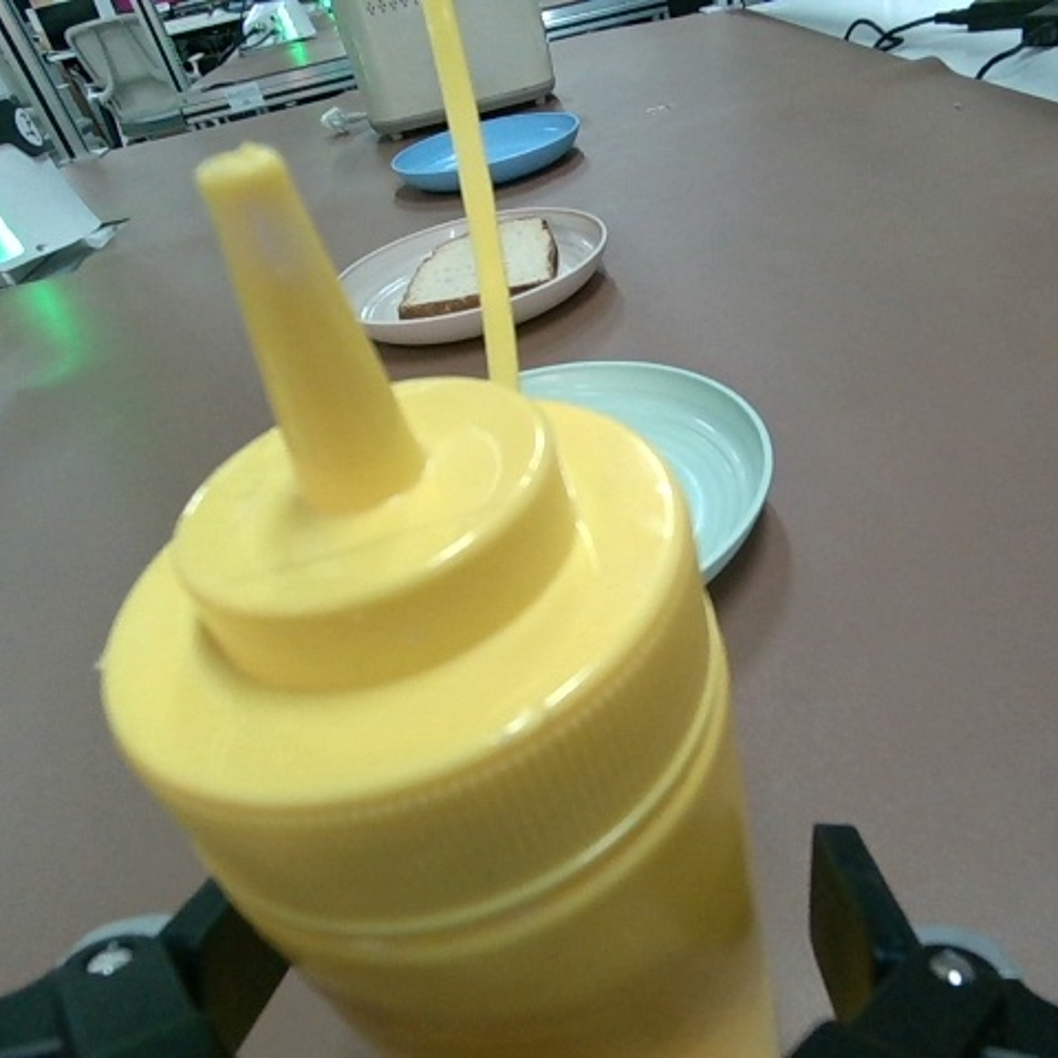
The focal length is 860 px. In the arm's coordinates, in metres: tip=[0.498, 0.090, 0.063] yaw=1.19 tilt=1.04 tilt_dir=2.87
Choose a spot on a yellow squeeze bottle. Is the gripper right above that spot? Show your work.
Yellow squeeze bottle: at (415, 662)
Spot straight below the gripper: (635, 1005)
Gap right in the image ≈ 0.011 m, after correcting for the viewing angle (in raw pixels, the point is left of the landing spot)
Gap up in the image ≈ -0.044 m, after correcting for the viewing angle (in raw pixels, the point is above the landing spot)
Image right, in the arm's axes = (cos(yaw), sin(yaw)) = (cos(1.19), sin(1.19)) = (0.372, 0.928)
Image up, in the arm's axes = (-sin(yaw), cos(yaw)) = (-0.928, 0.372)
Move = gap right · image right + gap up · image up = 0.011 · (0.372, 0.928) + (-0.044) · (-0.928, 0.372) = (0.045, -0.006) m
Goal = tip + move = (0.498, 0.090) + (0.045, -0.006) = (0.543, 0.084) m
Length of the move = √(0.045² + (-0.006)²) = 0.045 m
Lined up (within 0.02 m)? 0.045 ≥ 0.02, so no
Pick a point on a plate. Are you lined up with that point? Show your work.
Plate: at (710, 435)
Spot straight below the gripper: (635, 1005)
Gap right in the image ≈ 0.041 m
Gap up in the image ≈ 0.232 m
Image right, in the arm's axes = (cos(yaw), sin(yaw)) = (cos(1.19), sin(1.19)) = (0.372, 0.928)
Image up, in the arm's axes = (-sin(yaw), cos(yaw)) = (-0.928, 0.372)
Move = gap right · image right + gap up · image up = 0.041 · (0.372, 0.928) + 0.232 · (-0.928, 0.372) = (-0.200, 0.124) m
Goal = tip + move = (0.498, 0.090) + (-0.200, 0.124) = (0.298, 0.214) m
Length of the move = √((-0.200)² + 0.124²) = 0.235 m
Lined up (within 0.02 m)? 0.235 ≥ 0.02, so no
